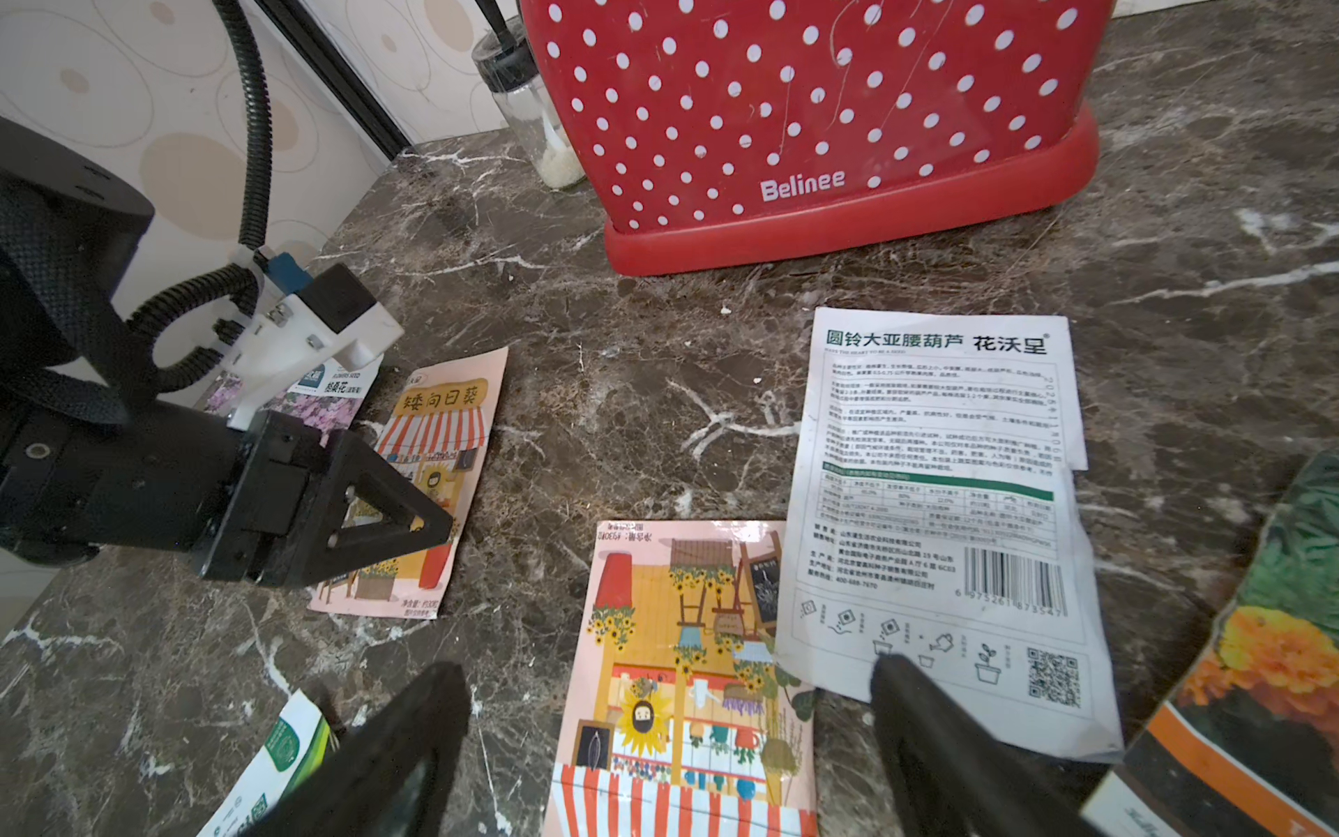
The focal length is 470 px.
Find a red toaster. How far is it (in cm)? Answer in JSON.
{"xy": [778, 129], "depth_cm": 22.8}
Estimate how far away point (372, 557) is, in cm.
22.8
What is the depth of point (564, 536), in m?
0.259
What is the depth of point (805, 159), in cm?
23.8
